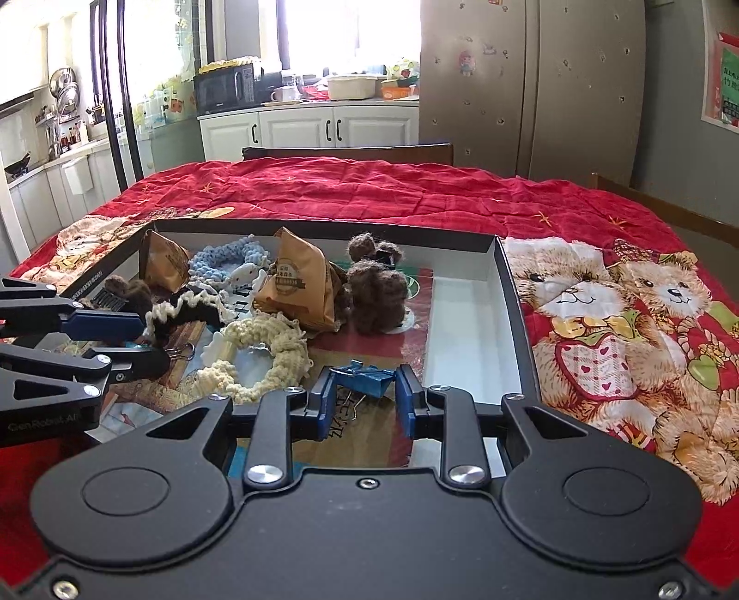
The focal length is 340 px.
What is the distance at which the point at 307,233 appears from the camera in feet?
0.892

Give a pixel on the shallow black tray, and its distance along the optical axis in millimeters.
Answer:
[513,296], 185 millimeters

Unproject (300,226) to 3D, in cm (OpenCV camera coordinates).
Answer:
(-5.3, -5.2, 27.1)

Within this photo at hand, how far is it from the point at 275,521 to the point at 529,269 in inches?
11.02

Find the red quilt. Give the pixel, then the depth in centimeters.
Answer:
(370, 189), 41.3 centimeters

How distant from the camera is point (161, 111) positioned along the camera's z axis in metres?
1.661

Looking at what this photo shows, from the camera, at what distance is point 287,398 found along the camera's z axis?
0.088 metres

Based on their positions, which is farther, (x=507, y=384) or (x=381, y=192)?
(x=381, y=192)

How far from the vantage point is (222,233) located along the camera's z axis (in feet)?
0.942

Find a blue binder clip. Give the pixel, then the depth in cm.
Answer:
(363, 379), 14.6 cm

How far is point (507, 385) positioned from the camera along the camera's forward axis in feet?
0.535

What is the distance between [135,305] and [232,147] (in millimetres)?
1955

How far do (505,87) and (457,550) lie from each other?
53.54 inches

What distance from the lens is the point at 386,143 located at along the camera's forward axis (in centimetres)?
162.0

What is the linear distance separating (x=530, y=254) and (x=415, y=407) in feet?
0.793

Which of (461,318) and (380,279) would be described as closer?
(380,279)

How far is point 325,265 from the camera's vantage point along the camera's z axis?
18.8 centimetres

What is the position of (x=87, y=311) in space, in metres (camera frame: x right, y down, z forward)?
(-0.167, 0.012, 0.155)

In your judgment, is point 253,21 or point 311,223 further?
point 253,21

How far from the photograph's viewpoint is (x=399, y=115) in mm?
1527
